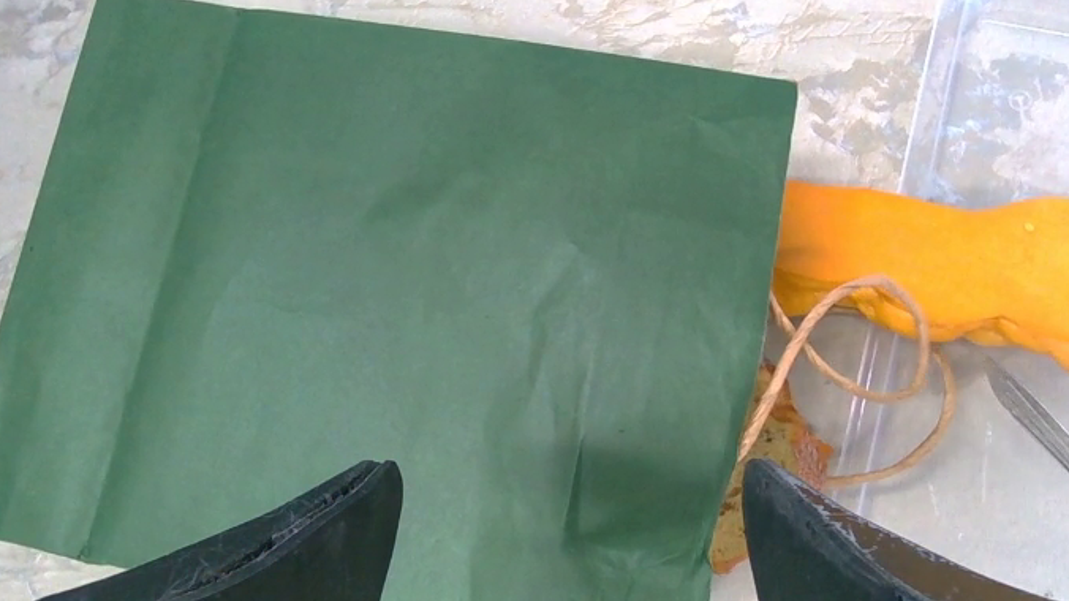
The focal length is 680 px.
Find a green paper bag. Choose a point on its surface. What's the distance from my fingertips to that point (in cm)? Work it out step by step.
Where the fingertips would meet: pixel (569, 471), depth ≈ 14.8 cm
Green paper bag: pixel (399, 242), depth ≈ 23.6 cm
Forward = object depth - fingertip depth = 23.6 - 14.8 = 8.8 cm
Right of the fingertips ≈ -6.3 cm
Down from the fingertips ≈ -6.5 cm
Distance = sqrt(forward^2 + right^2 + down^2) = sqrt(8.8^2 + (-6.3)^2 + (-6.5)^2) = 12.6 cm
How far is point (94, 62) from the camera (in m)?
0.26
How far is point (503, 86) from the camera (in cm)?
24.4
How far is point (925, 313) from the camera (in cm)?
27.2
